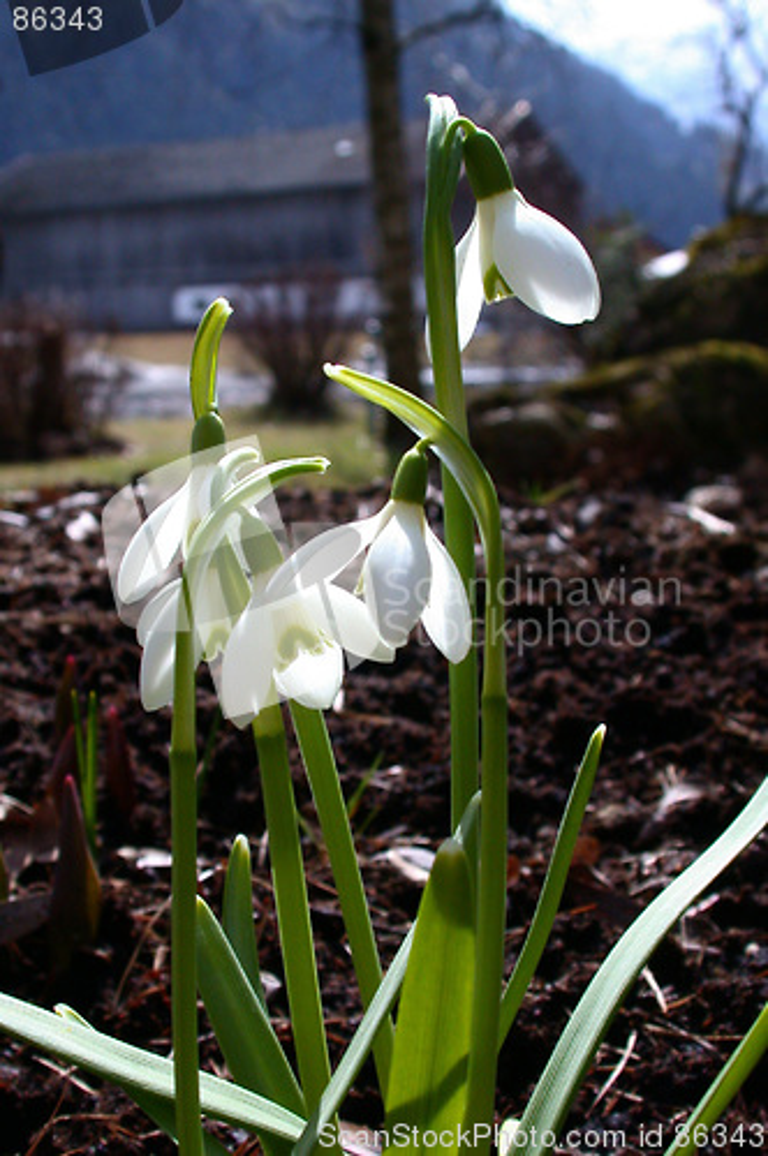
**Question:** is the snowdrop flower bud seen at <517, 250> further away than 40 centimetres from cam
**Answer:** no

**Question:** Estimate the camera's range to the white flower cluster. (Unit: centimeters) Leave out the unit.
**Answer:** 20.7

**Question:** does the narrow green leaf seen at <551, 886> exceed 30 centimetres in distance from the camera
**Answer:** no

**Question:** How far is it from the spot at pixel <79, 879> over to the snowdrop flower bud seen at <517, 250>? (Unit: centimeters) Leave out the unit.
**Answer:** 16.1

